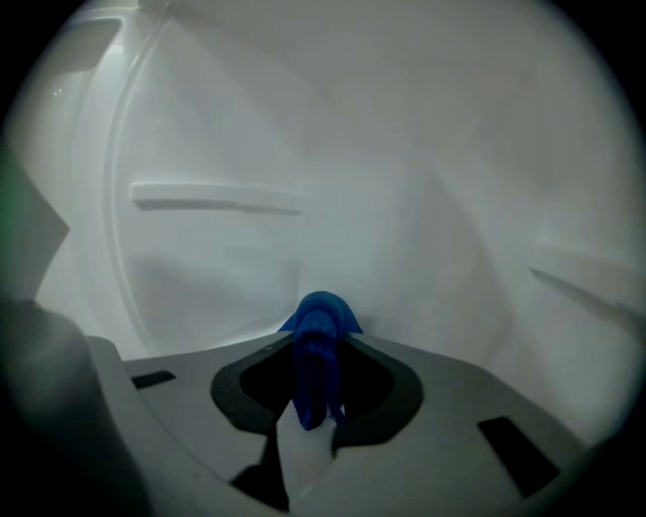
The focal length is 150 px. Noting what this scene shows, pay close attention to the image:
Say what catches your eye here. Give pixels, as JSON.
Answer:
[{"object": "bunched blue cloth", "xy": [318, 369]}, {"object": "narrow ledge", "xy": [214, 197]}]

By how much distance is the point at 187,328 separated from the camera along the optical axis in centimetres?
10.3

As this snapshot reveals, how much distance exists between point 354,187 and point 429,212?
0.191 ft

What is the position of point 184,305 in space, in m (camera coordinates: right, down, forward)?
(-0.120, 0.042, 0.102)

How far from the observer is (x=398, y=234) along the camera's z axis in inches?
3.96

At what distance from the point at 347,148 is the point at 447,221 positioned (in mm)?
94

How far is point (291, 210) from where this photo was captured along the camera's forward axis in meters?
0.149

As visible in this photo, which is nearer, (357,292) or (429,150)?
(429,150)

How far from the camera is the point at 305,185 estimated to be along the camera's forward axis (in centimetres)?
13.9

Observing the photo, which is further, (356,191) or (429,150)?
(356,191)

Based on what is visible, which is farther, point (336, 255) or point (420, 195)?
point (336, 255)

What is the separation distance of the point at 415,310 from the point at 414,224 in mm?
62

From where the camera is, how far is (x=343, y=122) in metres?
0.106

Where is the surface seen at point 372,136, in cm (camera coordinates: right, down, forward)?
(3.8, -9.2, 9.6)

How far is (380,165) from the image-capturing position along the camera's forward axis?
0.323 feet

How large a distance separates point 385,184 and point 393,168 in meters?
0.013

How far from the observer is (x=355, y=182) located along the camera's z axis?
11.2cm

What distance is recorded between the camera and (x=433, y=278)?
0.295 feet
